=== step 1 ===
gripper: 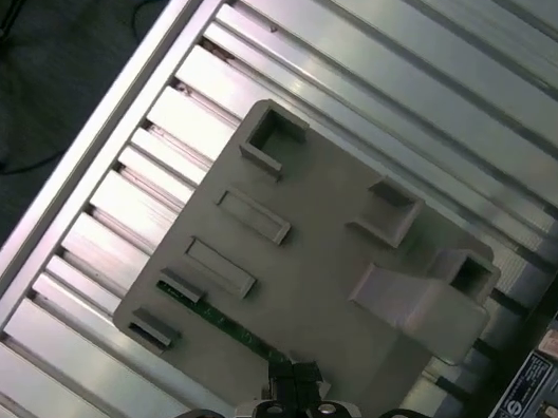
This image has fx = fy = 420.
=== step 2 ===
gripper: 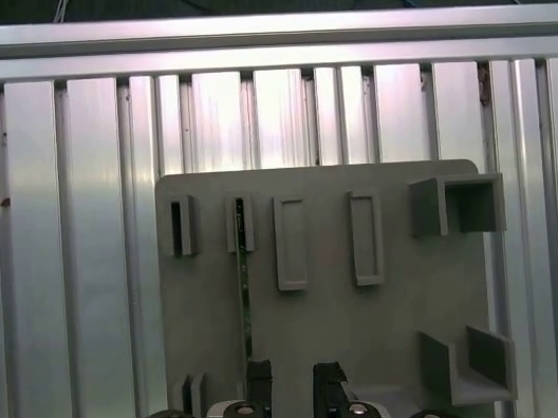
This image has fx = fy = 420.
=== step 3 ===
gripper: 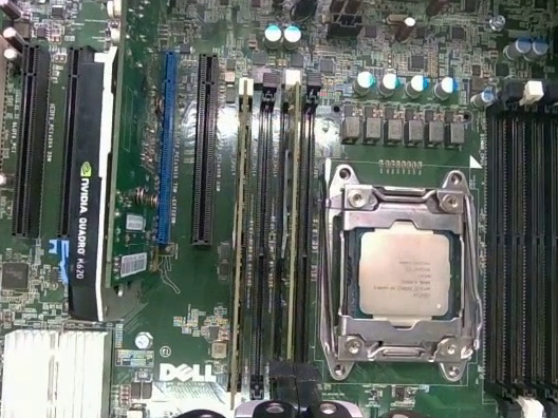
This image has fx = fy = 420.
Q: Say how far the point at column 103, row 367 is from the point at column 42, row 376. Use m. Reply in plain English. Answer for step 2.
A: About 0.038 metres, straight-line.
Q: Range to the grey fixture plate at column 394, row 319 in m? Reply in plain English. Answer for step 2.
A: Close to 0.263 metres.
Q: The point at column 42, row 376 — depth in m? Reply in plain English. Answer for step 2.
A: Roughly 0.253 metres.
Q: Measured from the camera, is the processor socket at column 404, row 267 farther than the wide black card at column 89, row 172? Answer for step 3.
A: yep
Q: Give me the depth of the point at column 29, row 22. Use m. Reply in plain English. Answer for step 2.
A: 1.095 metres or so.
